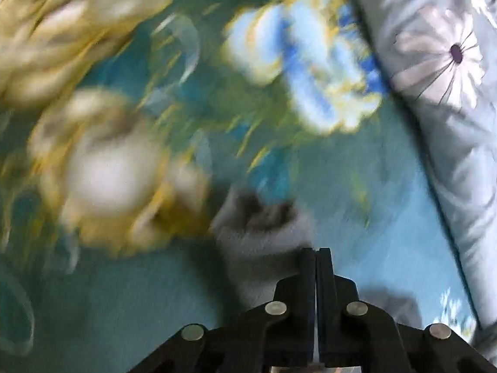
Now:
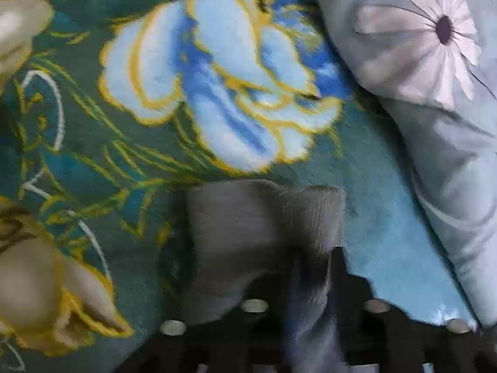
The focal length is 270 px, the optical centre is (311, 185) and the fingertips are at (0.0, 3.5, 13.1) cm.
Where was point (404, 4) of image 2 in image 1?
[430, 32]
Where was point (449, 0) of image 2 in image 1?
[461, 32]
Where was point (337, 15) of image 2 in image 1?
[382, 36]
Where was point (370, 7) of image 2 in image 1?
[406, 33]
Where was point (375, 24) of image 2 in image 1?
[408, 45]
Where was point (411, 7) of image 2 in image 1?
[434, 35]
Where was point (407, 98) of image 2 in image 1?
[426, 98]
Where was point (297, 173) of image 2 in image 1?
[349, 140]
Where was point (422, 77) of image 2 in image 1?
[438, 85]
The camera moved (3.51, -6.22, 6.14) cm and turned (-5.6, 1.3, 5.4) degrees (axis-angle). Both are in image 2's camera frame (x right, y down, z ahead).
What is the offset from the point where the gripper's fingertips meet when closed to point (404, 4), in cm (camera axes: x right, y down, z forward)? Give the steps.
In image 1: (430, 32)
Lens distortion: too large to triangulate
Depth: about 16.1 cm
Right of the camera: about 7.0 cm
Down from the camera: about -13.7 cm
From the fingertips = (right, down, depth) - fingertips = (7.0, -13.7, 16.1) - (0.0, 3.5, 13.1) = (7.0, -17.2, 3.0) cm
Is that point where the fingertips would close? no
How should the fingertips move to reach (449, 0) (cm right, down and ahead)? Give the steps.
In image 1: (461, 32)
Lens distortion: too large to triangulate
Depth: about 19.6 cm
Right of the camera: about 13.9 cm
Down from the camera: about -18.6 cm
From the fingertips = (right, down, depth) - fingertips = (13.9, -18.6, 19.6) - (0.0, 3.5, 13.1) = (13.9, -22.1, 6.5) cm
Is that point where the fingertips would close? no
